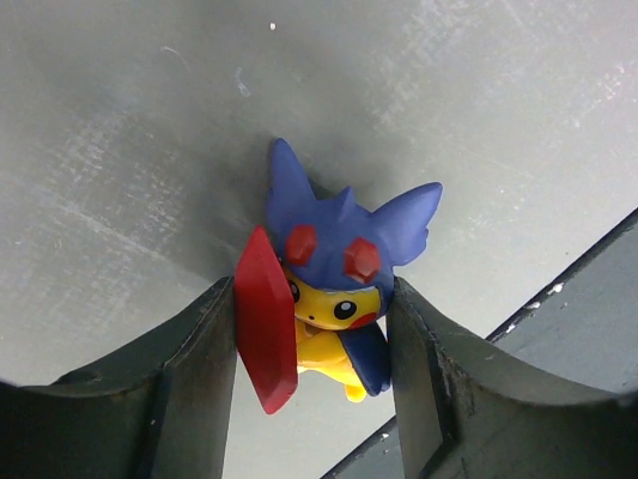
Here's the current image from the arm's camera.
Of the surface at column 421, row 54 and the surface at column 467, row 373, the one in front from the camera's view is the surface at column 467, row 373.
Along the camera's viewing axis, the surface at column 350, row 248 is 117mm out.
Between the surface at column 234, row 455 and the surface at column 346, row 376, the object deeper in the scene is the surface at column 346, row 376.
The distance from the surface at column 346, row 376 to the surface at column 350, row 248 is 41mm.
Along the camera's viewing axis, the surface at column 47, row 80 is 114mm out.
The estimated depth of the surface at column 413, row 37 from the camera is 121mm.
